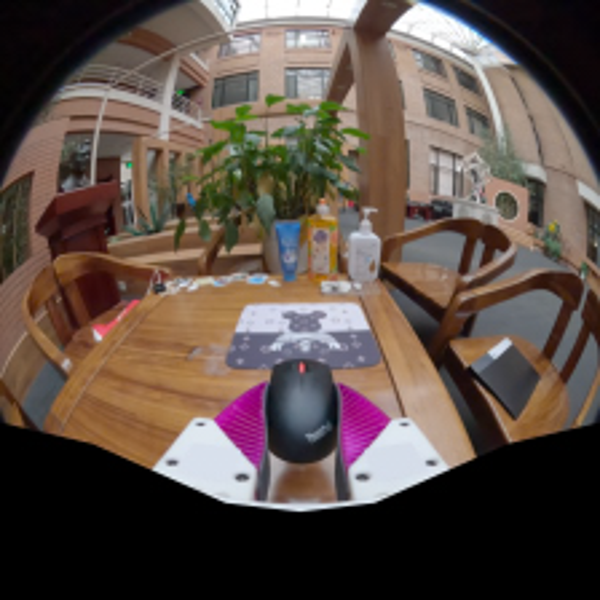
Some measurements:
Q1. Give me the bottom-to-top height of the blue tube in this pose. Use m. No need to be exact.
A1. 0.15

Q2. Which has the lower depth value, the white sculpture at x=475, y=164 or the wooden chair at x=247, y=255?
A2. wooden chair

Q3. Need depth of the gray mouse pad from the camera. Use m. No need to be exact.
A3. 0.42

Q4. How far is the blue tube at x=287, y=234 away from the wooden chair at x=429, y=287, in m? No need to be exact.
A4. 0.76

